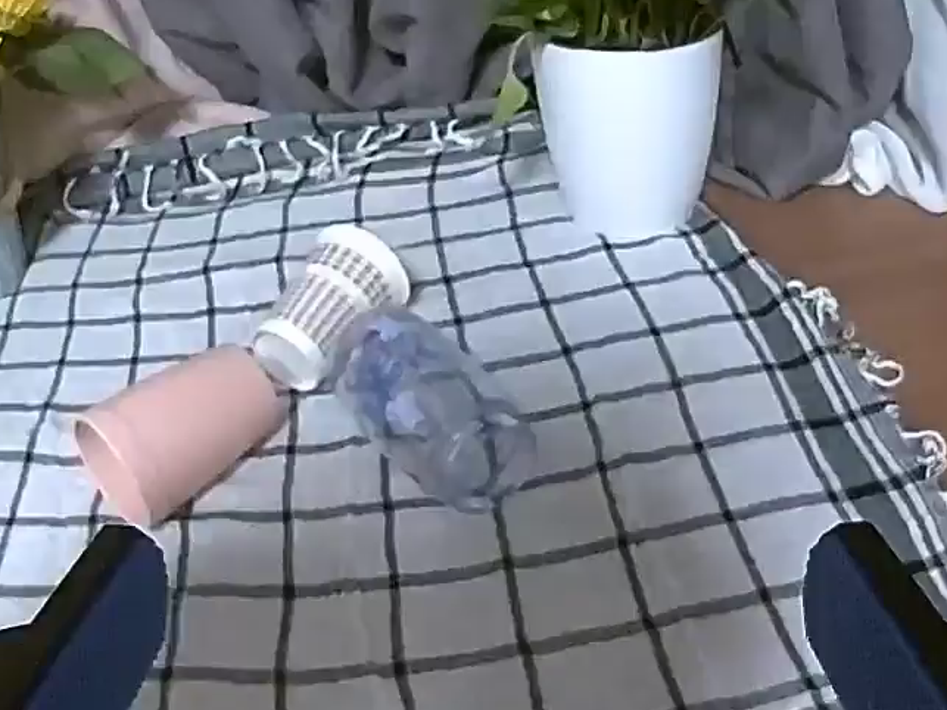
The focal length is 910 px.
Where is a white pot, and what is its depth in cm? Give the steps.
Location: (631, 122)
Edges: (548, 143), (712, 135)
Span in pixels = sqrt((712 - 548)**2 + (143 - 135)**2) = 164 px
True span ~ 12.0 cm
Distance from the camera = focal length * true span / span in pixels = 910 * 12.0 / 164 = 66.6 cm
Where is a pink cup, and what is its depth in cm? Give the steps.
Location: (180, 429)
Edges: (147, 377), (216, 480)
Span in pixels = sqrt((216 - 147)**2 + (480 - 377)**2) = 124 px
True span ~ 6.9 cm
Distance from the camera = focal length * true span / span in pixels = 910 * 6.9 / 124 = 50.6 cm
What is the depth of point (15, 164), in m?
0.703
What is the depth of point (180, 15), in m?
0.773
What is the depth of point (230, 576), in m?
0.447
